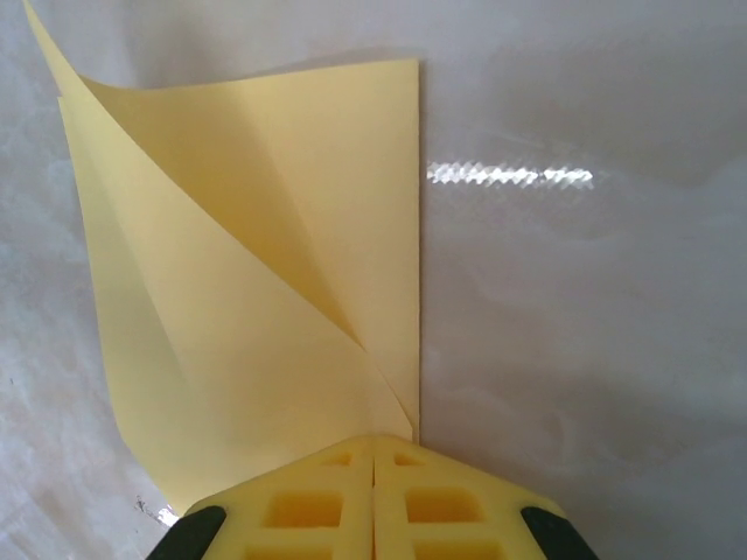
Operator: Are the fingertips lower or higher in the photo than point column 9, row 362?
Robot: lower
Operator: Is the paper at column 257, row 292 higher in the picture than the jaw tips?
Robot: yes
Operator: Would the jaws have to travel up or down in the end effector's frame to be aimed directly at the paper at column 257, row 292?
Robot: up
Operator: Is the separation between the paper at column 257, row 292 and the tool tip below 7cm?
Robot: yes
